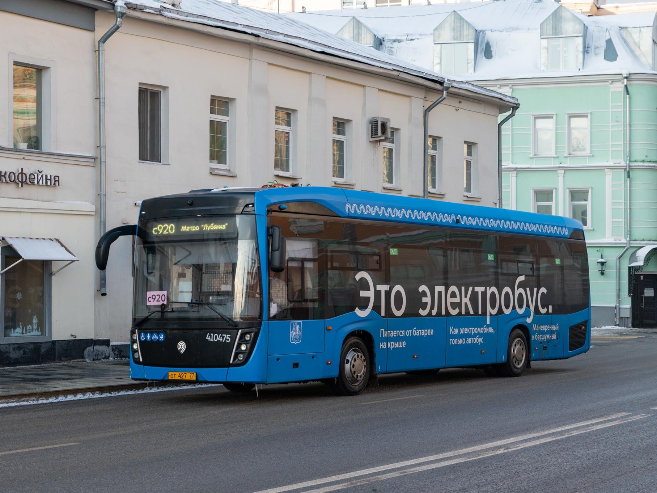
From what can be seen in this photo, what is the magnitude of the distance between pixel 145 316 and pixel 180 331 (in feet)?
2.18

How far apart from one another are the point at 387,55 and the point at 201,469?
2614cm

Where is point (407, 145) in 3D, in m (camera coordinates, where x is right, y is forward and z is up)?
(2.41, 29.92, 3.05)

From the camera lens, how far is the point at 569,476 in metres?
8.17

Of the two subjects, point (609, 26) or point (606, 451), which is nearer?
point (606, 451)

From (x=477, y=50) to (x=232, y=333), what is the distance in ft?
126

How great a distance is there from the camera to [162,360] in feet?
44.8

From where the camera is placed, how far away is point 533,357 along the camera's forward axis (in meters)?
19.2

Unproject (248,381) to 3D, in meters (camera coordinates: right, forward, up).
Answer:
(-1.06, 13.13, -1.79)

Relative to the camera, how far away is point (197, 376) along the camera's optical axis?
13363 millimetres

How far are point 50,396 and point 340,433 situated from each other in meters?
5.87

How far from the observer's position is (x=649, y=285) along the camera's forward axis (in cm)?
4606

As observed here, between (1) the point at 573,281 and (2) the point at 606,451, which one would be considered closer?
(2) the point at 606,451

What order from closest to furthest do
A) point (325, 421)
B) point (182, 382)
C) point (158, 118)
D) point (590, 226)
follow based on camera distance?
point (325, 421) < point (182, 382) < point (158, 118) < point (590, 226)

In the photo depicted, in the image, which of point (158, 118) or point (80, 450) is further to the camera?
point (158, 118)

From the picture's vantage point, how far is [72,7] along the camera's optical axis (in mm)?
20340

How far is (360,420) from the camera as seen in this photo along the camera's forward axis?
11663 millimetres

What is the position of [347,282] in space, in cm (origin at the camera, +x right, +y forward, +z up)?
(29, 1469, -53)

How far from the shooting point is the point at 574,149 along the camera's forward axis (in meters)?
48.0

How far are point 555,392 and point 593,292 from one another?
33.6 metres

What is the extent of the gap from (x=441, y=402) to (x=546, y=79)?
119 ft

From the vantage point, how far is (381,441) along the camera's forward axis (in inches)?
395

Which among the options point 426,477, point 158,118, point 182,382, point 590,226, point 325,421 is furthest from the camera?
point 590,226
